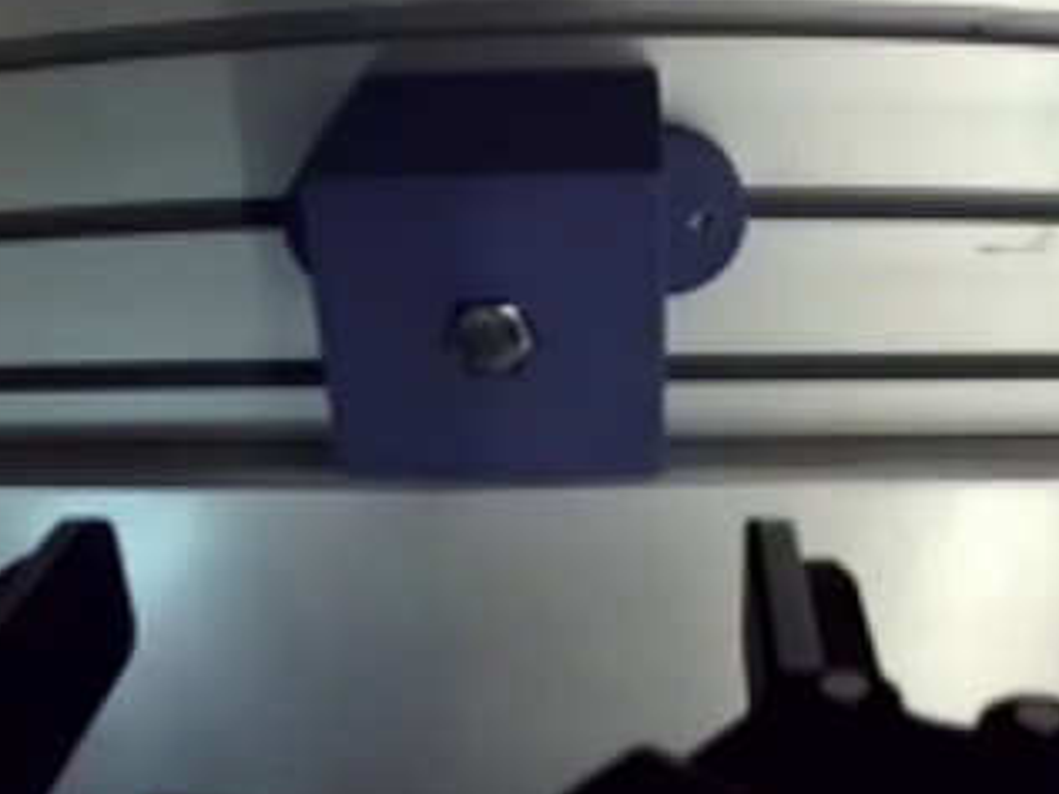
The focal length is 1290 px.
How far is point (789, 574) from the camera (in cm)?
15.0
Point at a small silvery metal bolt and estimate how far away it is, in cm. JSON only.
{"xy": [494, 340], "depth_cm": 27.1}
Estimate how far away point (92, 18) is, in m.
0.296
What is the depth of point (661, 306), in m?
0.268
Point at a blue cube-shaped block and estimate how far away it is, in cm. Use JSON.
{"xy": [477, 185], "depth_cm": 25.4}
